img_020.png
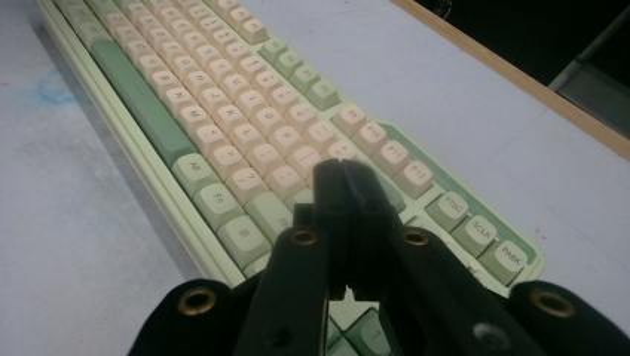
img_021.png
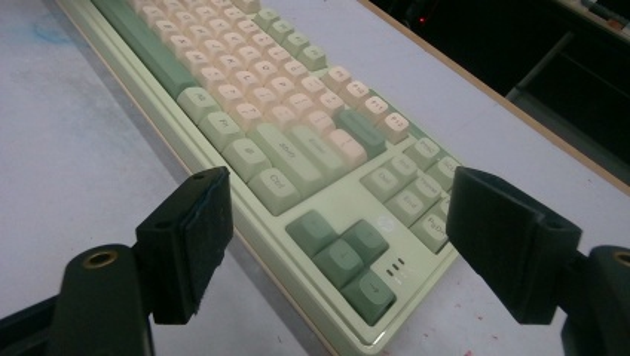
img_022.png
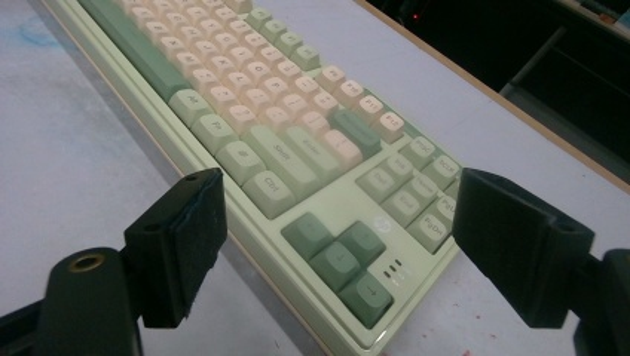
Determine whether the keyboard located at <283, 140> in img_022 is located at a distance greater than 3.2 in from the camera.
yes
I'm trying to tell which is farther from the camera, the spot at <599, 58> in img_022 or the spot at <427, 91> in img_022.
spot at <599, 58> in img_022
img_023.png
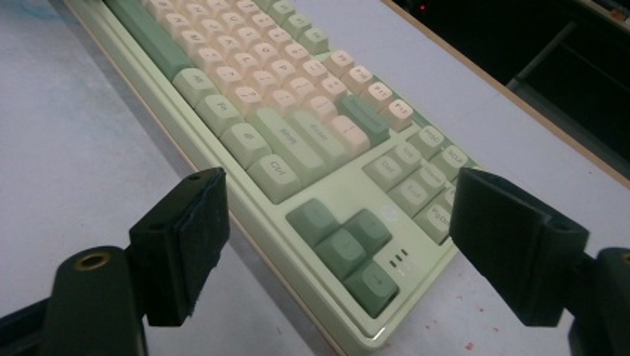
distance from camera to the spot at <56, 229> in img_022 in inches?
5.5
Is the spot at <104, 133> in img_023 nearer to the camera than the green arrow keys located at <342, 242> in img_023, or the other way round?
green arrow keys located at <342, 242> in img_023
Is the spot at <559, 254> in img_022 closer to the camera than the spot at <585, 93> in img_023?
yes
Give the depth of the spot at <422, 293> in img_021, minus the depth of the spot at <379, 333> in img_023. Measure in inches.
0.9
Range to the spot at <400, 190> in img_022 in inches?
7.3
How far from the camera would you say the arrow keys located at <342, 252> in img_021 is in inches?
5.8
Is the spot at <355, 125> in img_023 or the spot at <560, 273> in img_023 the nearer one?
spot at <560, 273> in img_023
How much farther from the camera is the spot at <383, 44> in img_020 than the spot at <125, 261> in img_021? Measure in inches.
11.9
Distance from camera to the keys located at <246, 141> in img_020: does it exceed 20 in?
no
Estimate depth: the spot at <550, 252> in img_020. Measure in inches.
8.9
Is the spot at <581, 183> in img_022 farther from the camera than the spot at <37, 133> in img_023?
yes
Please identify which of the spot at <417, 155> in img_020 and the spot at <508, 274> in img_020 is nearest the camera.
spot at <508, 274> in img_020
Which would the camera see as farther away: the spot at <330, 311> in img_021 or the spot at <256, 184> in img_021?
spot at <256, 184> in img_021
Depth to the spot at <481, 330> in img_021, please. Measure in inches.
7.0
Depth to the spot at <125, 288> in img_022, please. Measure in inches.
2.2
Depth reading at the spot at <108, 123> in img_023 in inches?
6.7
